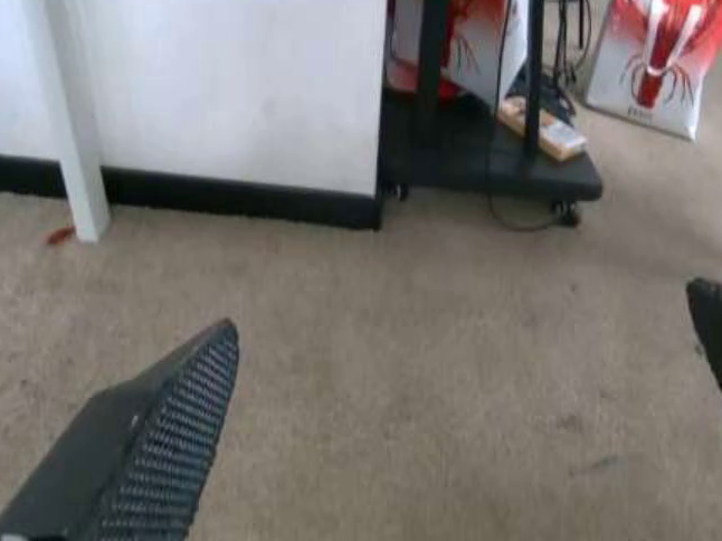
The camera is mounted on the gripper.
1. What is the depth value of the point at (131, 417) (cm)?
Close to 9.1 centimeters.
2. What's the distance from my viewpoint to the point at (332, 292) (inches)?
Estimated at 32.0 inches.
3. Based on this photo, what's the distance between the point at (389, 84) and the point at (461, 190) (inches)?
Close to 10.0 inches.
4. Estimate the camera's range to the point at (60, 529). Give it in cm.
Its depth is about 7.4 centimeters.
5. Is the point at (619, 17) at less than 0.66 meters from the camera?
nope
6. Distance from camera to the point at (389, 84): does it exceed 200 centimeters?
nope
